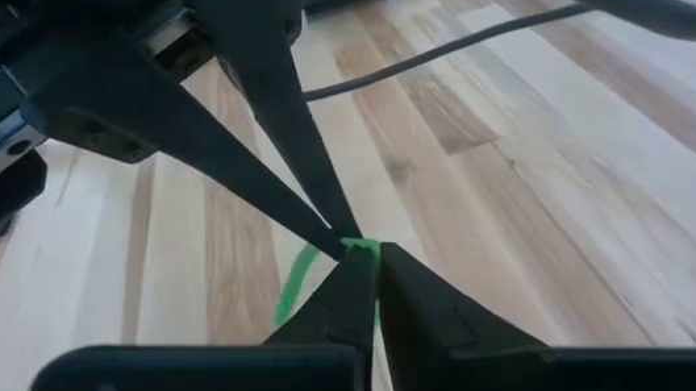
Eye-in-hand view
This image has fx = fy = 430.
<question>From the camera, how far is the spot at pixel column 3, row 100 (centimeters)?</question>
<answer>Around 10.8 cm.</answer>
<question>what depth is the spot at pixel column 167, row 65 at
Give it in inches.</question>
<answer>The camera is 4.7 in from the spot at pixel column 167, row 65.</answer>
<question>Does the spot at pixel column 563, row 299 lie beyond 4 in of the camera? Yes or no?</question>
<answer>Yes.</answer>
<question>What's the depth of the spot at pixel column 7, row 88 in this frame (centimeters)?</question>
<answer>10.7 cm from the camera.</answer>
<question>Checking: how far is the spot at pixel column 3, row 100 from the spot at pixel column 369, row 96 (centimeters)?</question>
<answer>Estimated: 28.5 cm.</answer>
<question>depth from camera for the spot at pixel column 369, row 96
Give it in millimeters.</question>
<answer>Close to 364 mm.</answer>
